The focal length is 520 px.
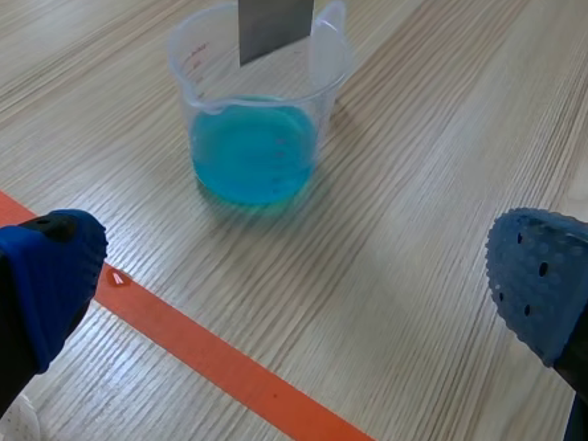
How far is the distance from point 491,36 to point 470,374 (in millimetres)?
308

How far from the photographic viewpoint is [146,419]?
0.741 ft

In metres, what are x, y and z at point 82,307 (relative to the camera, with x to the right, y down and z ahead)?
(-0.044, 0.018, 0.105)

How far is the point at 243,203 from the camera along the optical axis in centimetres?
30.2

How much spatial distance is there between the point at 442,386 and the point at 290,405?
0.239 ft

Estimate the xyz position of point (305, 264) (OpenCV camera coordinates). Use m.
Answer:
(0.006, 0.024, 0.285)

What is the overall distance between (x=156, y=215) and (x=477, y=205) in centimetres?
19.2

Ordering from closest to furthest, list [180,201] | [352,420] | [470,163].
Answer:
[352,420] → [180,201] → [470,163]

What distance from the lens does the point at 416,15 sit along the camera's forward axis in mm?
458

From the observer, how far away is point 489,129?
14.56 inches

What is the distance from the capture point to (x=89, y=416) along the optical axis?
22.3 centimetres

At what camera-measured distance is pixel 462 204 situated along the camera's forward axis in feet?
1.058

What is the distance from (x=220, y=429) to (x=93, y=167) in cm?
17.8

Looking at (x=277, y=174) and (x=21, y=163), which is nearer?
(x=277, y=174)

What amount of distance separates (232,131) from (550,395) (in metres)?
0.196

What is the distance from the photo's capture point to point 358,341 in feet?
0.853

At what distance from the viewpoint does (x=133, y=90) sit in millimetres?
363

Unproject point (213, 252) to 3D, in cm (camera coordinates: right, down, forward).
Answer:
(-4.4, 1.7, 28.4)

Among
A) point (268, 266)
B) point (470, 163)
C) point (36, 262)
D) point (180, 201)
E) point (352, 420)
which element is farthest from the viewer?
point (470, 163)

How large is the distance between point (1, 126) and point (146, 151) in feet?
0.331

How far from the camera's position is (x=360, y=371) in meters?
0.250

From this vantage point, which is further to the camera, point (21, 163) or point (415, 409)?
point (21, 163)

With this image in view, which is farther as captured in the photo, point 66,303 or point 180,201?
point 180,201
